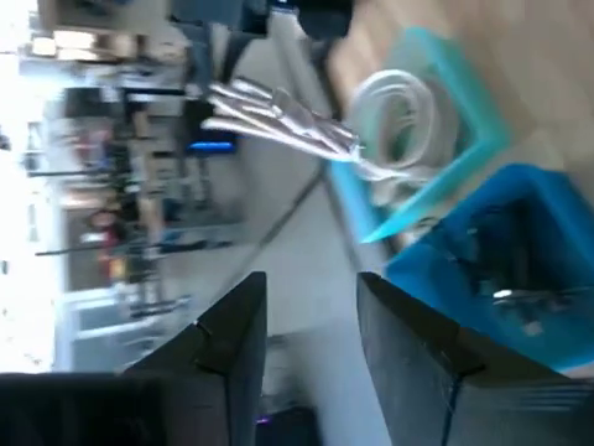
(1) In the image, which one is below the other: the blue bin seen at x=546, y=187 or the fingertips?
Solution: The fingertips appear below the blue bin seen at x=546, y=187 in the image.
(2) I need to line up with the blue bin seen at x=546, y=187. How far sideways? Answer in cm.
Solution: About 23.9 centimeters to the right, I think.
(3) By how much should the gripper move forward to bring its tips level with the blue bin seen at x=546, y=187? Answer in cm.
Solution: About 26.2 centimeters.
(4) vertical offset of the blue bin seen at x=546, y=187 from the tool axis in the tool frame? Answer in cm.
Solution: Go 3.6 centimeters down.
